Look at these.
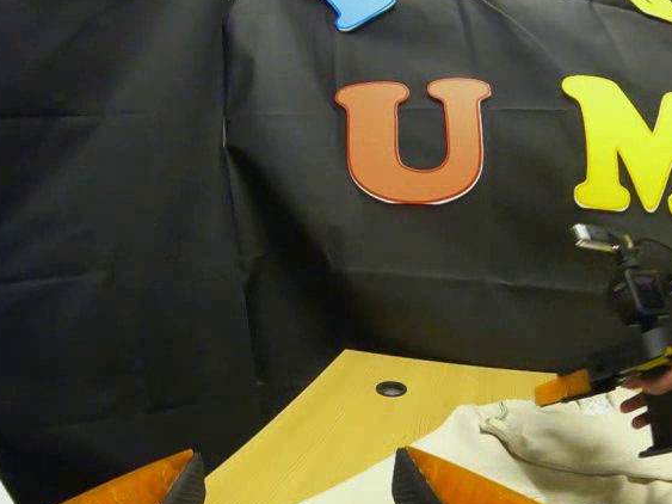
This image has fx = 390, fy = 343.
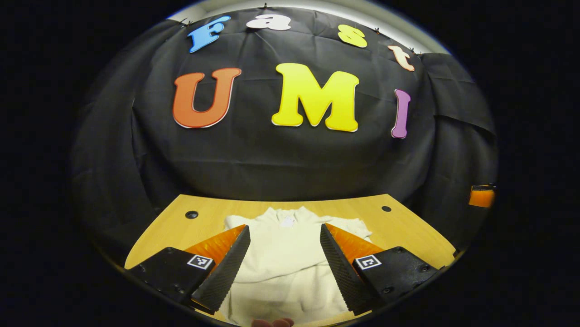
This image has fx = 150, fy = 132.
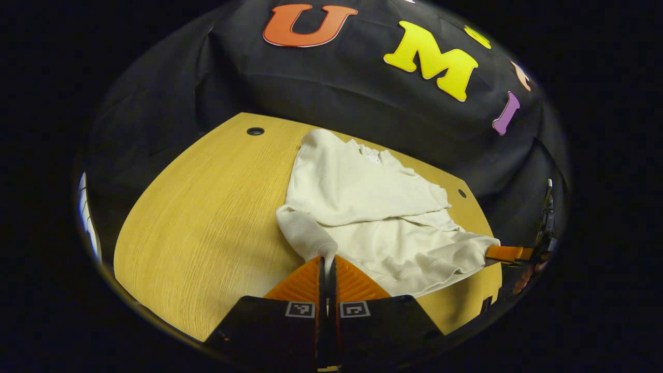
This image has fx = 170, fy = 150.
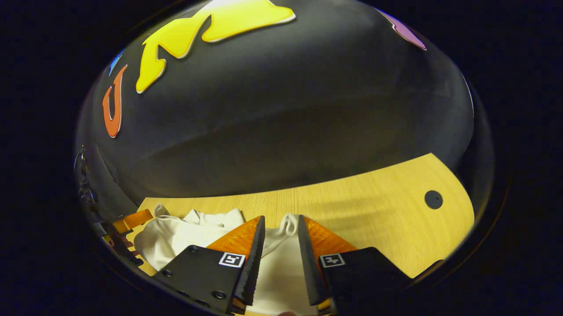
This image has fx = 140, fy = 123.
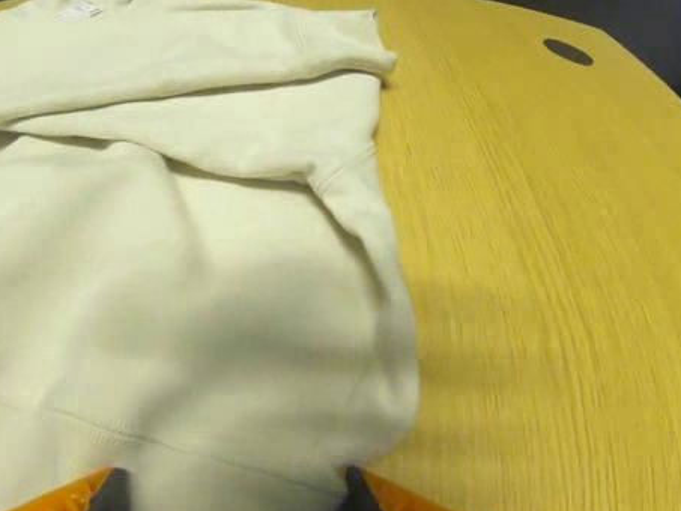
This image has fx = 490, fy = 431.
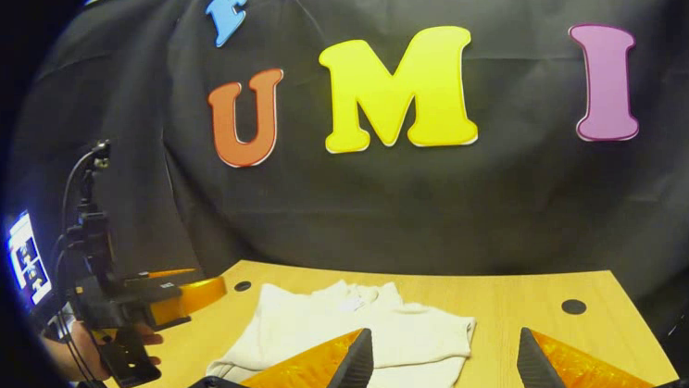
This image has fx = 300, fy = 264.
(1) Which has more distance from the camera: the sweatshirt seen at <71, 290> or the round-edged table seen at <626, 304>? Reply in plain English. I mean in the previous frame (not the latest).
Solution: Between the round-edged table seen at <626, 304> and the sweatshirt seen at <71, 290>, the greater distance from the camera belongs to the round-edged table.
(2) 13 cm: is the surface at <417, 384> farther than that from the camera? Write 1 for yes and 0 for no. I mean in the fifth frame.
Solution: 1
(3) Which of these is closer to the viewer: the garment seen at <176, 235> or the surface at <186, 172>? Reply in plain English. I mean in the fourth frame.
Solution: Of the garment seen at <176, 235> and the surface at <186, 172>, the shallower in depth is the garment seen at <176, 235>.
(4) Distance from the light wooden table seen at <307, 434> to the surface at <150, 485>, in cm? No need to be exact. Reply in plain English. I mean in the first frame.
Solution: The surface at <150, 485> and the light wooden table seen at <307, 434> are 38 cm apart.
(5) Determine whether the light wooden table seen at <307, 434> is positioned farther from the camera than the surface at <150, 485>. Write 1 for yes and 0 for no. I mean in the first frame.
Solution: 1
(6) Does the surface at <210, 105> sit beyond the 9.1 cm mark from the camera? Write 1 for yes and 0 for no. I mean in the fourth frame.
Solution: 1
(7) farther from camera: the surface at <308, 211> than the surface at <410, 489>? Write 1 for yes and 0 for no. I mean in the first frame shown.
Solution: 1
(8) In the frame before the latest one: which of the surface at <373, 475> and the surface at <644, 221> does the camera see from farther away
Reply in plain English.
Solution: Checking the surface at <373, 475> against the surface at <644, 221>, the farther from the camera turns out to be the surface at <644, 221>.
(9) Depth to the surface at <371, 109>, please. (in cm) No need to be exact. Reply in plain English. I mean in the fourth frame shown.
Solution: The surface at <371, 109> has a depth from the camera of 20 cm.
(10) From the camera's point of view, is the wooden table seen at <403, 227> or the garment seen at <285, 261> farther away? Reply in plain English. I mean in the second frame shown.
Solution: Comparing the garment seen at <285, 261> with the wooden table seen at <403, 227>, the object at greater depth is the wooden table.
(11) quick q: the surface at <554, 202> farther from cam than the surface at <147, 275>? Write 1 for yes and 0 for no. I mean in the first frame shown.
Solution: 0
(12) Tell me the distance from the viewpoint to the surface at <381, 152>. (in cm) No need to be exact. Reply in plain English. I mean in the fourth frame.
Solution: Along the camera's viewing axis, the surface at <381, 152> is 25 cm out.
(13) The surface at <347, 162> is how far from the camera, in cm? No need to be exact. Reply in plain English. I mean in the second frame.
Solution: From where the picture was taken, the surface at <347, 162> is about 57 cm away.
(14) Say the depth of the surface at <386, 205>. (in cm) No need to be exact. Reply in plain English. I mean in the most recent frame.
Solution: From the lens, the surface at <386, 205> is about 70 cm away.
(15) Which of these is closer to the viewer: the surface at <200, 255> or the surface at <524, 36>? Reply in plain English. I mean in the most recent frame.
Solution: For the surface at <200, 255> versus the surface at <524, 36>, closer to the camera is the surface at <524, 36>.
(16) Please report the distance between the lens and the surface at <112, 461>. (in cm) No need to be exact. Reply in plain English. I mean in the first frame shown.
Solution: The photo places the surface at <112, 461> at a depth of 60 cm.
